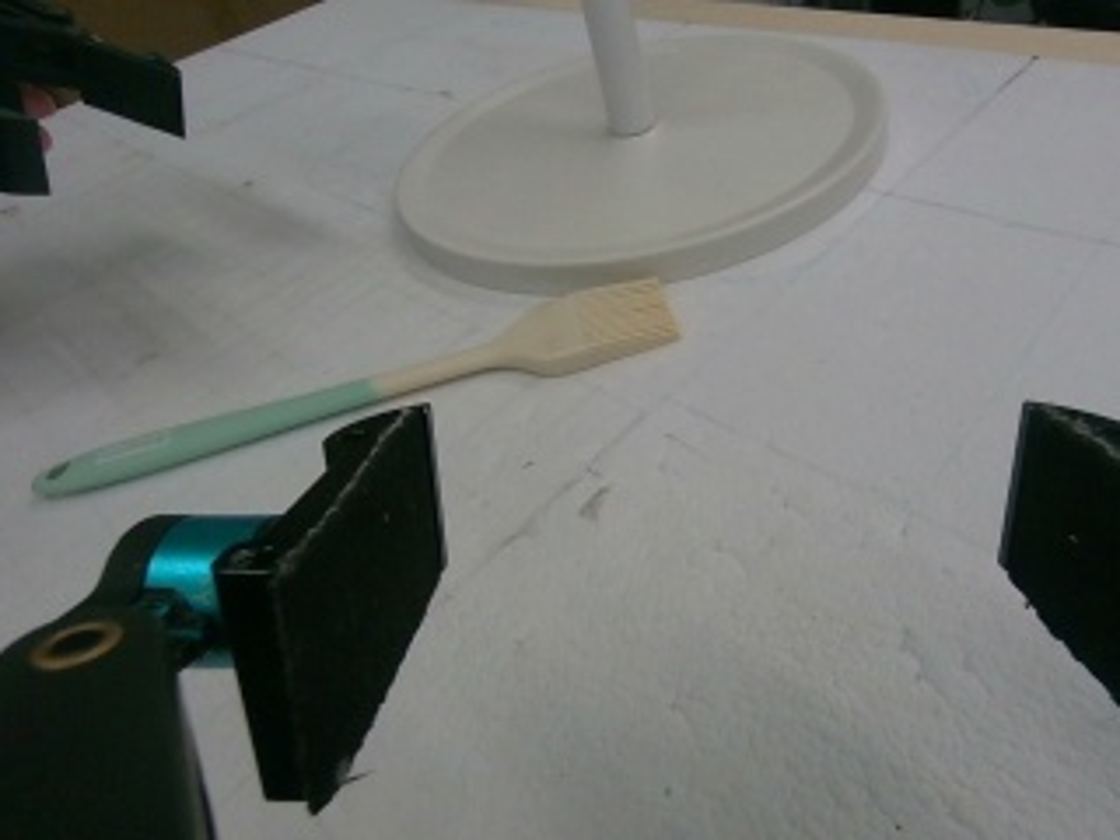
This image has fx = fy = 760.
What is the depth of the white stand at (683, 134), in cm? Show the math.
Real span ≈ 20.4 cm
Opposite edges: (402, 168), (882, 110)
Span in pixels = √((882 - 402)² + (168 - 110)²) = 483 px
Depth = focal length × real span / span in pixels = 760 × 20.4 / 483 = 32.1 cm
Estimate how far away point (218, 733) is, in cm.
16.3
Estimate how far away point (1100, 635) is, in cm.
8.2
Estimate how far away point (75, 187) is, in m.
0.430
